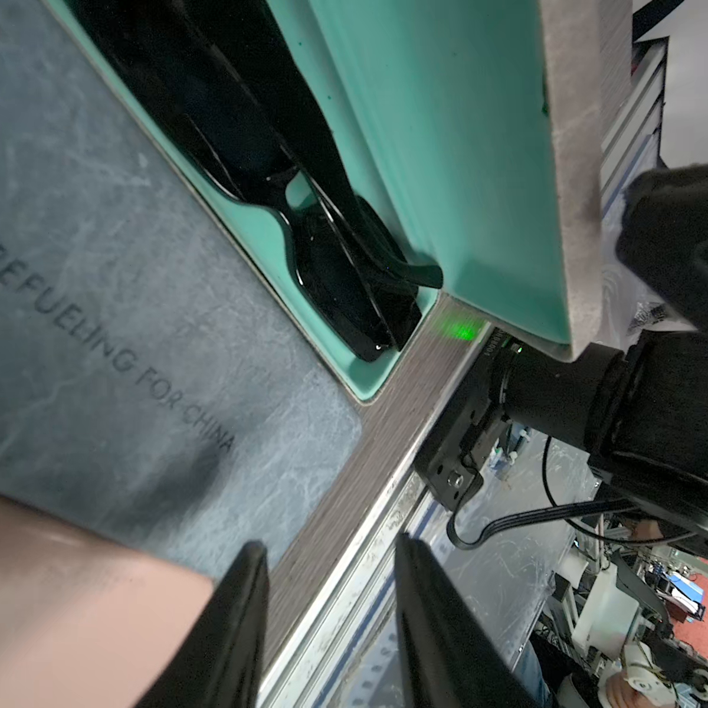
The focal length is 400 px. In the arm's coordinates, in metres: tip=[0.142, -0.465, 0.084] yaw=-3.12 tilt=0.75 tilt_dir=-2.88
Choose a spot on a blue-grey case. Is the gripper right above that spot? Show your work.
Blue-grey case: pixel (25, 276)
Going straight down, the gripper lands at: (258, 499)
Gap right in the image ~ -0.044 m
Gap up in the image ~ 0.067 m
Image right, in the arm's axes = (cos(yaw), sin(yaw)) = (cos(-3.12), sin(-3.12)) = (-1.000, -0.022)
Image up, in the arm's axes = (-sin(yaw), cos(yaw)) = (0.022, -1.000)
Move = gap right * image right + gap up * image up = -0.044 * (-1.000, -0.022) + 0.067 * (0.022, -1.000) = (0.045, -0.066) m
Goal = tip + move = (0.142, -0.465) + (0.045, -0.066) = (0.187, -0.531) m
Distance to move = sqrt(0.045**2 + (-0.066)**2) = 0.080 m
Lined up (within 0.02 m)? 0.080 >= 0.02, so no
